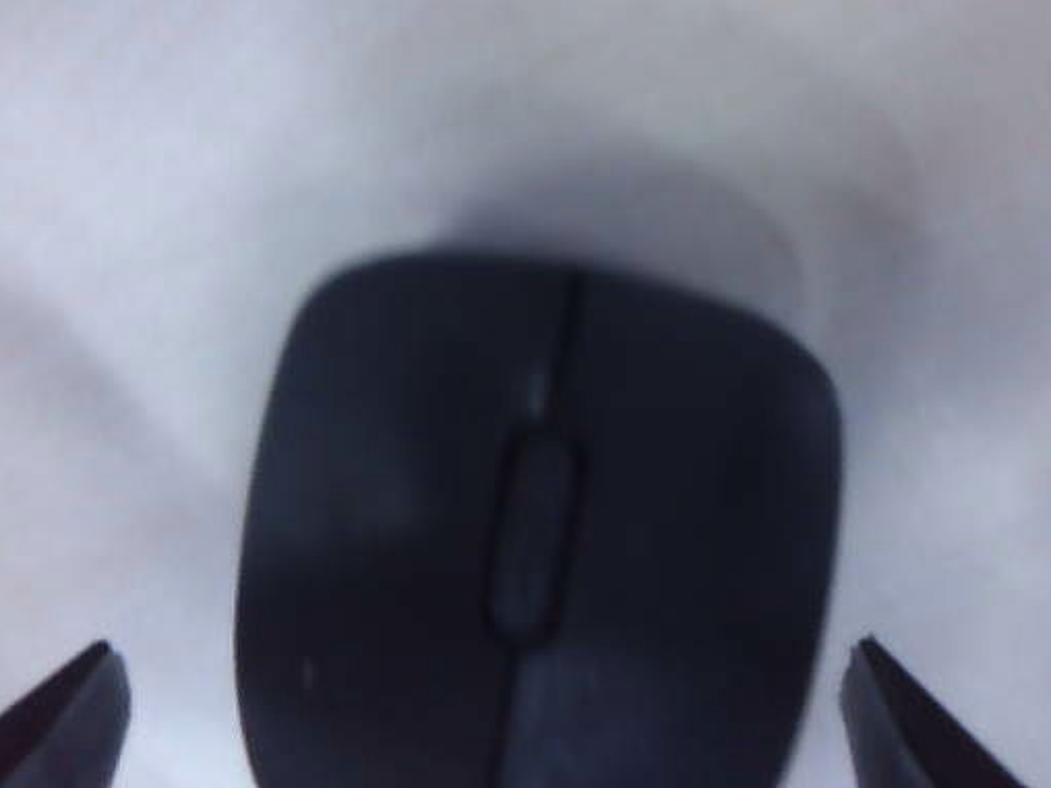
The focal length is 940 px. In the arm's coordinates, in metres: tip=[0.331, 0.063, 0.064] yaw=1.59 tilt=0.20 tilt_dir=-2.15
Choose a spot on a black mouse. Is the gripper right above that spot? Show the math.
Black mouse: at (534, 522)
Going straight down, the gripper lands at: (484, 654)
Error right in the image ≈ 0.004 m
Error up in the image ≈ 0.015 m
Image right, in the arm's axes = (cos(yaw), sin(yaw)) = (cos(1.59), sin(1.59)) = (-0.019, 1.000)
Image up, in the arm's axes = (-sin(yaw), cos(yaw)) = (-1.000, -0.019)
Move = error right × image right + error up × image up = 0.004 × (-0.019, 1.000) + 0.015 × (-1.000, -0.019) = (-0.015, 0.004) m
Target = tip + move = (0.331, 0.063) + (-0.015, 0.004) = (0.316, 0.067) m
Distance to move = √((-0.015)² + 0.004²) = 0.016 m
Lined up (within 0.02 m)? 0.016 < 0.02, so yes
